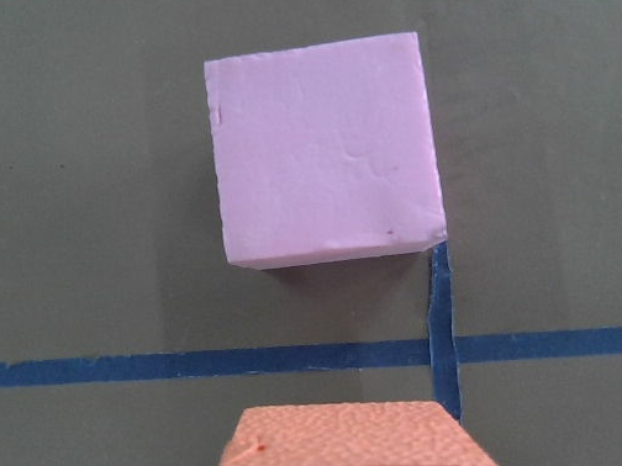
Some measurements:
The point at (330,263) — depth? [meters] Format: JSON
Answer:
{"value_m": 0.217}
How far do you reckon the point at (581,257) is from the point at (570,388)? [meters] Format: JSON
Answer:
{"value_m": 0.048}
Depth reading at the point at (459,397)? [meters] Format: JSON
Answer:
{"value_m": 0.209}
Estimate how far from the lens the point at (581,257) is. [meters] Format: JSON
Answer:
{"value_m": 0.212}
I need to know: is the point at (399,19) over 0.3 meters from the camera? Format: JSON
Answer:
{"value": false}
Between the point at (584,117) and the point at (459,397), what's the distance? [meters] Format: JSON
Answer:
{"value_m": 0.115}
Work out how far the point at (583,454) is from the camera's viewpoint. [meters] Format: JSON
Answer:
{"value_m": 0.204}
If I drew a straight line from the point at (330,263) to the point at (583,454), how long would it be? [meters] Format: JSON
Answer:
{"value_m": 0.114}
